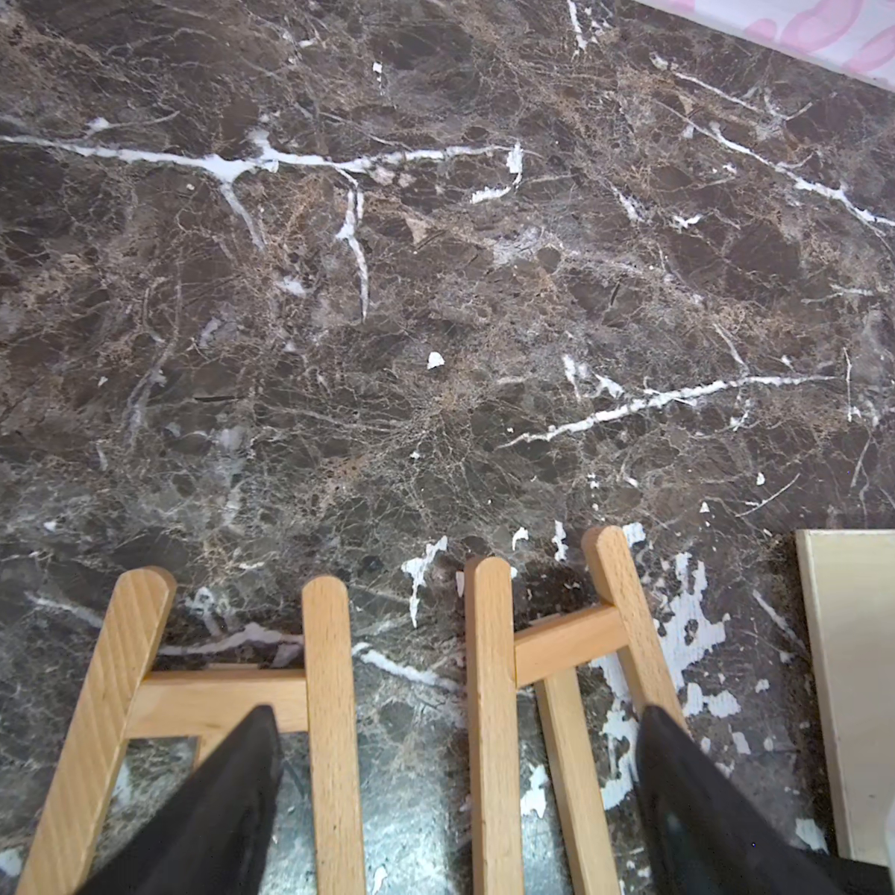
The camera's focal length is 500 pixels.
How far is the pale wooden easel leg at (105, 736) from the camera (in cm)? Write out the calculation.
Real size ≈ 1.9 cm
Edge pixels: (70, 725), (125, 743)
Apparent size = √((125 - 70)² + (743 - 725)²) = 58 px
Depth = focal length · real size / apparent size = 500 · 1.9 / 58 = 16.4 cm
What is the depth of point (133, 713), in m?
0.180
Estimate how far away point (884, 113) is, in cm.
46.2
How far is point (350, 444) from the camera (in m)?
0.255
